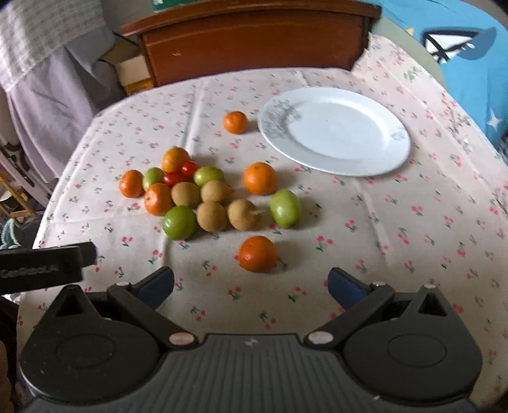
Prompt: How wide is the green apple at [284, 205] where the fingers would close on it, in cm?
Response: About 2.5 centimetres

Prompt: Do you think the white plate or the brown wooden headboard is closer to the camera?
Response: The white plate

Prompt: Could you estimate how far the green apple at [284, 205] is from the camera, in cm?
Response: About 19.6 centimetres

